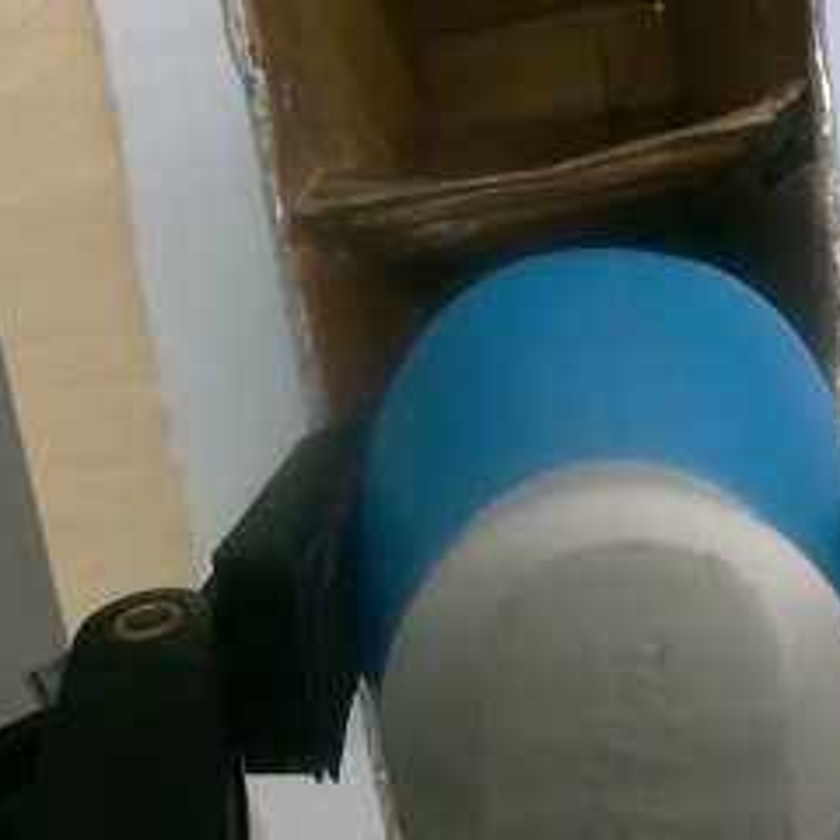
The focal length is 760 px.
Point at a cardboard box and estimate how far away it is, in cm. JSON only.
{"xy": [491, 131], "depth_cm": 29.9}
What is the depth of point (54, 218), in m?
0.344
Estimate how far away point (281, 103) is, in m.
0.152
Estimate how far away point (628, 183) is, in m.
0.164
